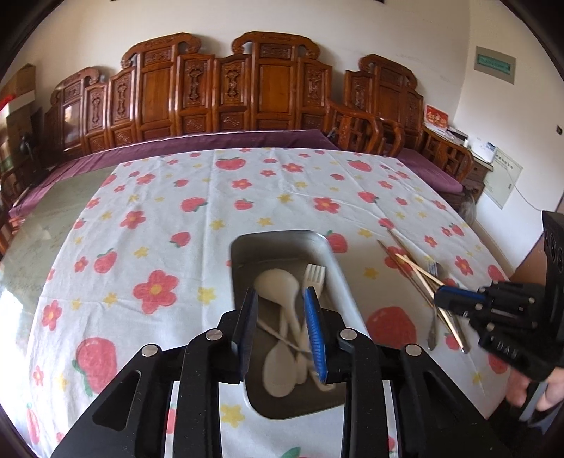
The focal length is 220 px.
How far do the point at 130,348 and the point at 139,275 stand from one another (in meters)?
0.112

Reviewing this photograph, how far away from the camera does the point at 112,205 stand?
14.73 inches

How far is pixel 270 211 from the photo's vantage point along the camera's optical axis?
395 mm

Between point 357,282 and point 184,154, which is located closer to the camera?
point 357,282

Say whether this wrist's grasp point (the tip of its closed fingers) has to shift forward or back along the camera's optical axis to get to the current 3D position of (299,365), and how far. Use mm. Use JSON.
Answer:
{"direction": "forward", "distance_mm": 65}

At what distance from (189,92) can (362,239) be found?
1.222 meters

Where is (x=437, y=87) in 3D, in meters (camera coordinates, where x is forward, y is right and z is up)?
(1.106, 1.302, 1.271)

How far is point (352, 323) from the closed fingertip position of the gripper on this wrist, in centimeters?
12.3

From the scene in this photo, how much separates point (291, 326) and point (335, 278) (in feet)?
0.249

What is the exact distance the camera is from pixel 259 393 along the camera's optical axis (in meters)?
0.164

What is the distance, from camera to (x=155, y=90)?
2.876 ft

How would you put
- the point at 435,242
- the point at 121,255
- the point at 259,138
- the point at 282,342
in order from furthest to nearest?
the point at 259,138
the point at 435,242
the point at 121,255
the point at 282,342

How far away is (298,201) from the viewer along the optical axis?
429 millimetres

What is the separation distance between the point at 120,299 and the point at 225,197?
0.894 ft

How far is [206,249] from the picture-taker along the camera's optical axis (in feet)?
1.028

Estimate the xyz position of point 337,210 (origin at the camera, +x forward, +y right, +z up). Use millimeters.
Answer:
(419, 112, 58)

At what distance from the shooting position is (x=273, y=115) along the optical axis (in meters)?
1.122

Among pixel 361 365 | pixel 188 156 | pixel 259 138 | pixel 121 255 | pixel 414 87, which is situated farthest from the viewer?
pixel 414 87

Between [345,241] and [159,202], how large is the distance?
369 millimetres

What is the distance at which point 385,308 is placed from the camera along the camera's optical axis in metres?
0.265

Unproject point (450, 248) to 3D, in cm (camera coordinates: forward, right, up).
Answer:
(37.5, 37.6, -1.9)

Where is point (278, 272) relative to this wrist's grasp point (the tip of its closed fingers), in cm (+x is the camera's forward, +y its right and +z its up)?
(14.0, -0.4, -0.7)

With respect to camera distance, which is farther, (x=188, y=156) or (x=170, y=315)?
(x=188, y=156)

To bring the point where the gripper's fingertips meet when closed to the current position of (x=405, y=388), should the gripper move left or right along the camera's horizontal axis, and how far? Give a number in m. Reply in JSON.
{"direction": "right", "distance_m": 0.044}

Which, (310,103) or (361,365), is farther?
(310,103)

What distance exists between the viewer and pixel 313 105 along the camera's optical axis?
3.686 ft

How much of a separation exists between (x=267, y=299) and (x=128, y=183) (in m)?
0.474
